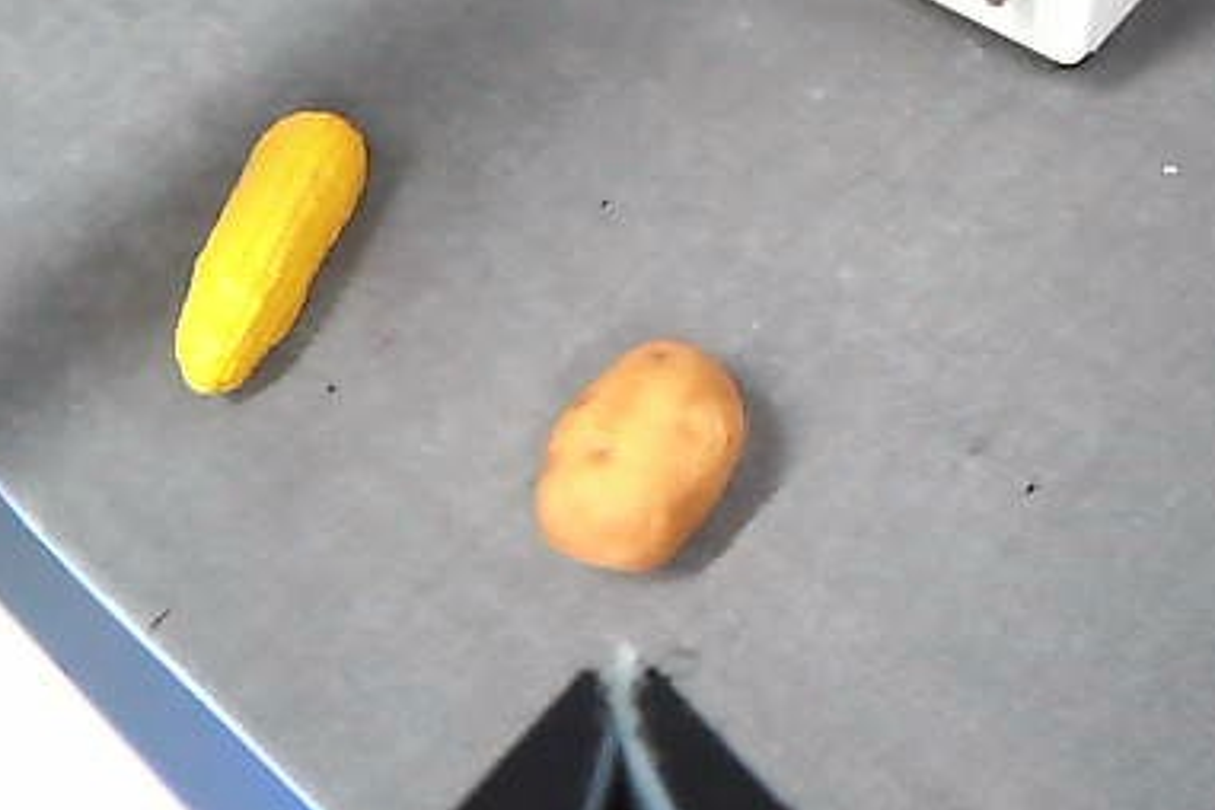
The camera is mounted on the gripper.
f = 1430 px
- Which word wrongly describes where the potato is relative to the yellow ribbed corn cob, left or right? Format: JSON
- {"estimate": "left"}
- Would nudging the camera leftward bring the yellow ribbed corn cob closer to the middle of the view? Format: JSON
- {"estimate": "yes"}
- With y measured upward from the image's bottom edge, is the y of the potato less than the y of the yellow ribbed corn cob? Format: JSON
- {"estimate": "yes"}
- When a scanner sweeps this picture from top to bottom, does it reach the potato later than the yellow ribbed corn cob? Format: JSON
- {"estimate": "yes"}
